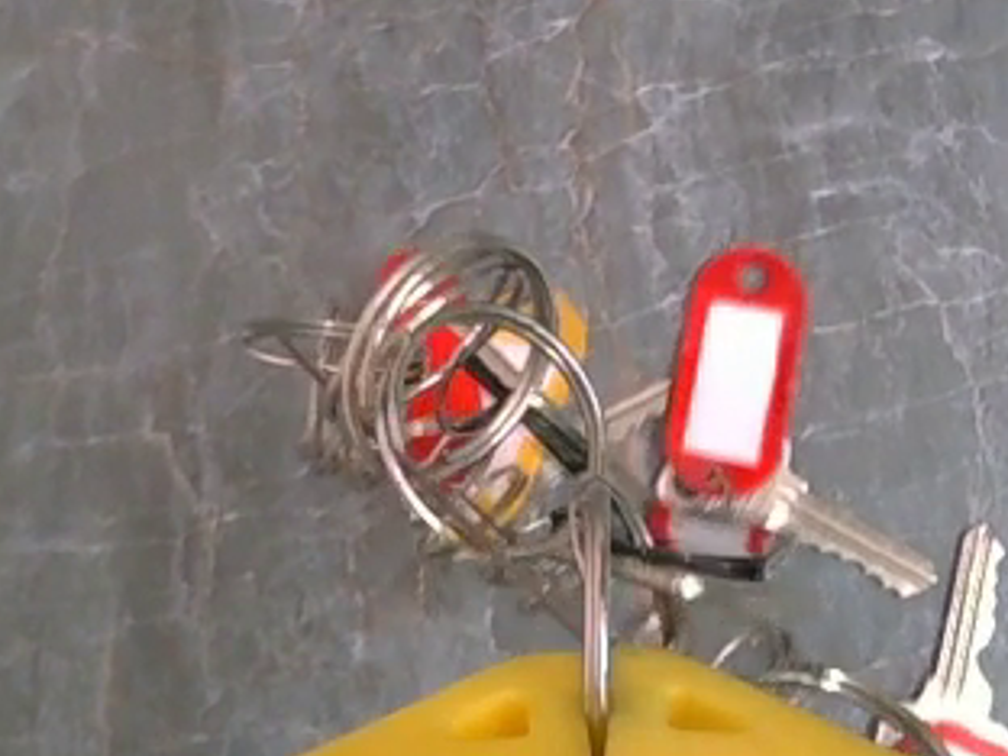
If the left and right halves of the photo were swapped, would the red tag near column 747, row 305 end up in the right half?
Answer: no
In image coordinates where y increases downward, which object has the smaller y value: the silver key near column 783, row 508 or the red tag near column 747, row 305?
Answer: the red tag
